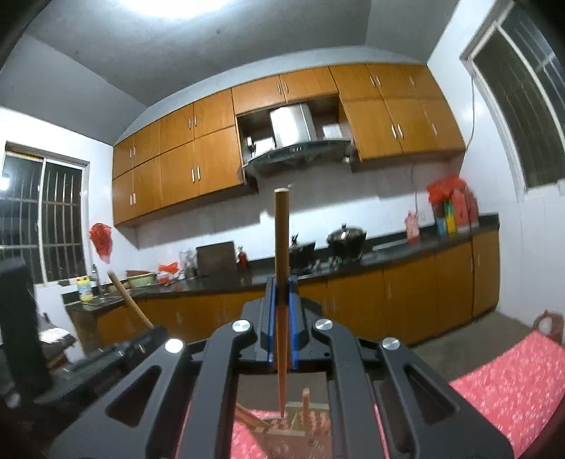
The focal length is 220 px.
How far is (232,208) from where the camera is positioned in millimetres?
2027

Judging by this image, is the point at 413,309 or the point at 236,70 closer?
the point at 413,309

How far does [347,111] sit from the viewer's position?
59.16 inches

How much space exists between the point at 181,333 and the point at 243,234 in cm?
105.8

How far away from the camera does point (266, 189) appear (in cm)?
197.6

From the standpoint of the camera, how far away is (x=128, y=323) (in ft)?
4.188

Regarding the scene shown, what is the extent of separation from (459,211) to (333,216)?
45.12 inches

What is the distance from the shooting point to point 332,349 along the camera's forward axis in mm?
66

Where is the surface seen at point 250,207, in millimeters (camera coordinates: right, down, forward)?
(-293, -216, 1998)

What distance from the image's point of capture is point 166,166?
5.716ft

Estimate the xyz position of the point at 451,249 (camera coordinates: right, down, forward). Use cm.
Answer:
(119.6, 13.3, 118.5)

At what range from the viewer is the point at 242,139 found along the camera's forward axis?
1711 mm

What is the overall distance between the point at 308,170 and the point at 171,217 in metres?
1.512

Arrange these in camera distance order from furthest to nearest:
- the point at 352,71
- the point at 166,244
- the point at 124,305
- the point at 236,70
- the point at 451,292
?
the point at 166,244
the point at 236,70
the point at 352,71
the point at 124,305
the point at 451,292

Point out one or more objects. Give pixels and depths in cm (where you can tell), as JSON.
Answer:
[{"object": "holder", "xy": [300, 427]}, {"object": "red cloth", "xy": [501, 381]}, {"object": "range hood", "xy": [297, 152], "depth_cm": 150.1}]

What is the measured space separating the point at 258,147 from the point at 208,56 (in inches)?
42.26

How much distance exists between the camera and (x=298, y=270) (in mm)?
1510

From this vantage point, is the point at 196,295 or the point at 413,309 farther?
the point at 196,295
